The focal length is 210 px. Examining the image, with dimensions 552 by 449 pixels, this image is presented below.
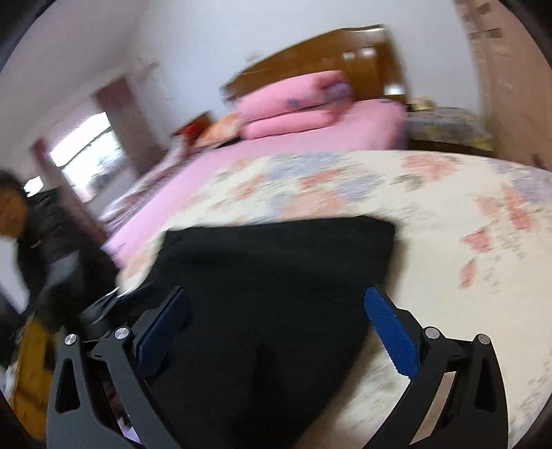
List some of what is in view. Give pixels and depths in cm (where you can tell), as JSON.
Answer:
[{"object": "window", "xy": [86, 151]}, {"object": "pants", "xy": [276, 294], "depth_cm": 17.8}]

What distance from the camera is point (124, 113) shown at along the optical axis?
2.865 meters

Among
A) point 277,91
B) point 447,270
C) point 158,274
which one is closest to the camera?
point 447,270

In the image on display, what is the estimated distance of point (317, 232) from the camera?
0.212 meters

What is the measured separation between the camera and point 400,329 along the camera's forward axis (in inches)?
2.70

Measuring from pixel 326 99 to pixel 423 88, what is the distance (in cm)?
81.8

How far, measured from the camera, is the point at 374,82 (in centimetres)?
106.8

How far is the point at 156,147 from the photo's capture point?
11.801 ft

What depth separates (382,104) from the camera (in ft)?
3.318

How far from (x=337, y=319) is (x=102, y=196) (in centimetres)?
447.8

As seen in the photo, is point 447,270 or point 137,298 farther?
point 137,298

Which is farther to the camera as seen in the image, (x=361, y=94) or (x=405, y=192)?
(x=361, y=94)

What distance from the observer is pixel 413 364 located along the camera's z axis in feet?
0.175

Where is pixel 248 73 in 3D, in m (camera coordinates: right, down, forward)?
(-0.287, -1.518, 1.652)

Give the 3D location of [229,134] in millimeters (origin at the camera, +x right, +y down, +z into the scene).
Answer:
(-370, -720, 1472)

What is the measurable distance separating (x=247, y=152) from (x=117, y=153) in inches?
142.03

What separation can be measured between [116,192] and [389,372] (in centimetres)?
449.7

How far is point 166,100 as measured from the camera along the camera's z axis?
2738 millimetres
